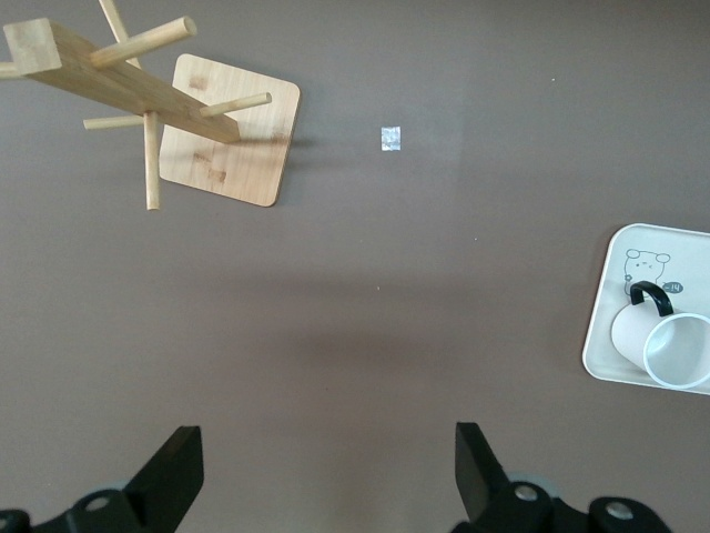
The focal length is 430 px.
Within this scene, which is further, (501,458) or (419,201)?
(501,458)

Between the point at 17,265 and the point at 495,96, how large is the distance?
0.696 meters

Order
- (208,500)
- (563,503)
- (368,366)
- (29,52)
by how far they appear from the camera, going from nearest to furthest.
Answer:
1. (563,503)
2. (29,52)
3. (368,366)
4. (208,500)

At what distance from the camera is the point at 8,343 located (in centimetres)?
62.2

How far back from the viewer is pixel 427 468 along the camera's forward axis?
638mm

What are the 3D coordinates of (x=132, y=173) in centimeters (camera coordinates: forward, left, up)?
(57.7, 30.6, 13.1)

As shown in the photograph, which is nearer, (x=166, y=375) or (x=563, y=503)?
(x=563, y=503)

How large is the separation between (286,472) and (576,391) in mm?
442

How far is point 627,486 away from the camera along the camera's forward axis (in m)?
0.634

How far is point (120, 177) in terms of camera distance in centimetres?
57.8

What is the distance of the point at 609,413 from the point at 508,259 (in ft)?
0.903

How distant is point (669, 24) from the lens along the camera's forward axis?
529mm

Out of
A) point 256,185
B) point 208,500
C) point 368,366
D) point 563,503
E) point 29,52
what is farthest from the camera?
point 208,500

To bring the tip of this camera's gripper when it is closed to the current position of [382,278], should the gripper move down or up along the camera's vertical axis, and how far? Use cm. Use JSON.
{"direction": "up", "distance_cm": 5.2}

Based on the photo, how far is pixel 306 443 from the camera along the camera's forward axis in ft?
2.088

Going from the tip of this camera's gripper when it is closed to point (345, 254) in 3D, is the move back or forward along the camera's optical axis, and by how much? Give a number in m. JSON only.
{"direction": "forward", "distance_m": 0.424}

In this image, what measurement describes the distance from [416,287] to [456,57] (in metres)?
0.301

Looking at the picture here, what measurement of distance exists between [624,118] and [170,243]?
624 millimetres

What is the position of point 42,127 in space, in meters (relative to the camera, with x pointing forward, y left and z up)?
(0.570, 0.423, 0.192)

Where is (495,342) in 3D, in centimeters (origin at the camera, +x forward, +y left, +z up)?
(60.3, -19.2, -10.0)

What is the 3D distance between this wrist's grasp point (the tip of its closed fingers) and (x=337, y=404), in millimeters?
479

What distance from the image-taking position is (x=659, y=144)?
553 millimetres

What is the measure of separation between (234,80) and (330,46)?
130mm

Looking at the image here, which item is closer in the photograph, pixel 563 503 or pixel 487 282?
pixel 563 503

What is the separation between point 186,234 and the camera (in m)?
0.589

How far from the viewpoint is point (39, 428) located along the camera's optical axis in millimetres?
643

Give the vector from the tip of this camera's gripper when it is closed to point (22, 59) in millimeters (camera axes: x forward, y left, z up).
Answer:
(62, 167, 174)
